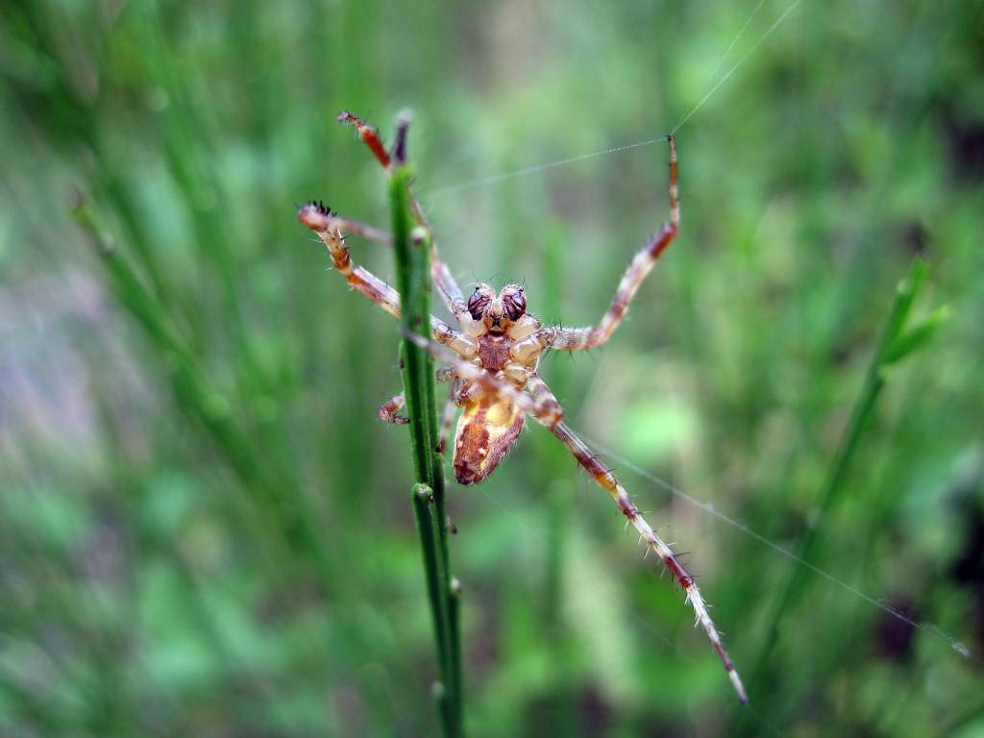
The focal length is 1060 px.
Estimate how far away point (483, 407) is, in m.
0.050
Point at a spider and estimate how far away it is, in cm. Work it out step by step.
Location: (509, 358)
Edge pixels: (342, 112), (746, 698)
Size in the image = √((746 - 342)² + (698 - 112)²) = 712 px
Actual size ≈ 3.4 cm
Depth = focal length · actual size / size in the image = 1060 · 3.4 / 712 = 5.1 cm
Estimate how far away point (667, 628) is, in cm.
6.9
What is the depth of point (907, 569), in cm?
6.5
